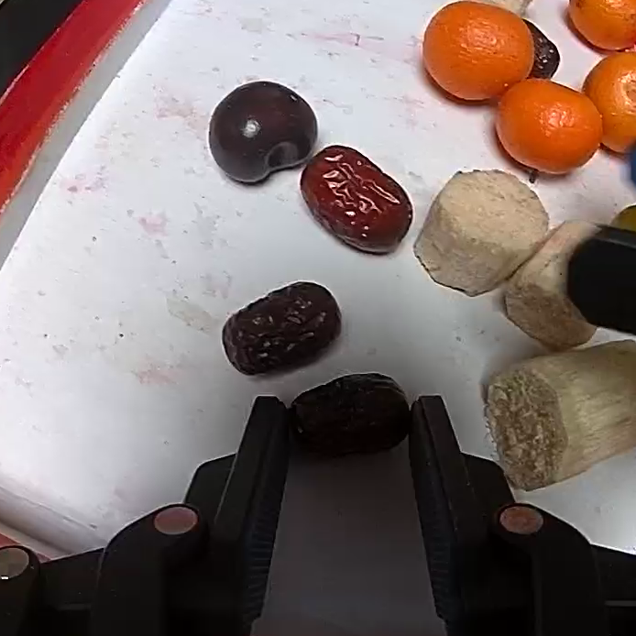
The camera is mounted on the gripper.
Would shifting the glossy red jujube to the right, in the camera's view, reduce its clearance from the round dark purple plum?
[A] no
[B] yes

A

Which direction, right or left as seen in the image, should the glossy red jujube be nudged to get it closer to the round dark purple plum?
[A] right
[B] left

B

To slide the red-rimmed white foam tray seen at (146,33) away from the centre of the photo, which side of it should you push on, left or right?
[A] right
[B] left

A

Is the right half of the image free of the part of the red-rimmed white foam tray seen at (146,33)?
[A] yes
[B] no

A

